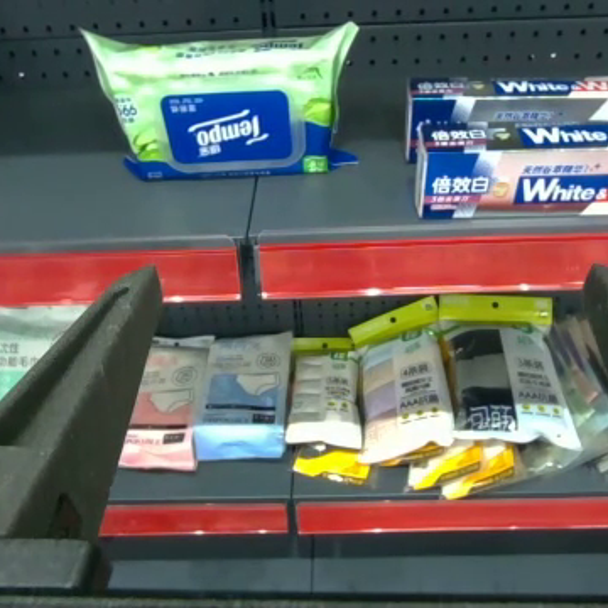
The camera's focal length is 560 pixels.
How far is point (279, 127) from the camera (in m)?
0.419
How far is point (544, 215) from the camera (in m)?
0.391
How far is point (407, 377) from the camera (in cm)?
72.4
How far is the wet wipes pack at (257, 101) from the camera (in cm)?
41.2
